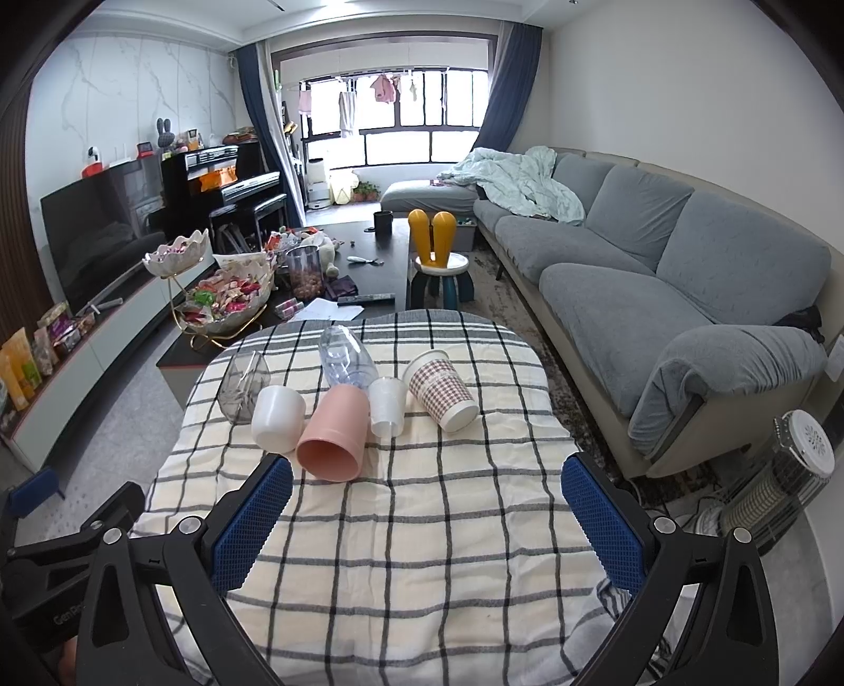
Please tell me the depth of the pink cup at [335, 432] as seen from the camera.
32.0 centimeters.
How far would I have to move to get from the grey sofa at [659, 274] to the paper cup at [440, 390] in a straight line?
131.0 centimeters.
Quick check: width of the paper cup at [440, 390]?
5.9 centimeters.
